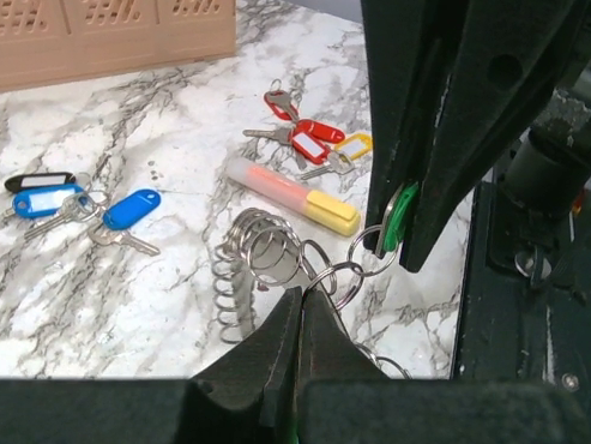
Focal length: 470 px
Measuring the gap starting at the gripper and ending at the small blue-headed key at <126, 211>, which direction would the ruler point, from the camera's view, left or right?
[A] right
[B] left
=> [B]
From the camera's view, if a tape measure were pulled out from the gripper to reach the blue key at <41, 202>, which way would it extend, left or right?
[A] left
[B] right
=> [A]
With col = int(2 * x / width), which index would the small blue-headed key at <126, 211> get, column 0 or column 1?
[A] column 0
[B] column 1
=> [A]
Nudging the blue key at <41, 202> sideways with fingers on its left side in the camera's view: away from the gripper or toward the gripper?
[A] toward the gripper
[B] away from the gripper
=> [A]
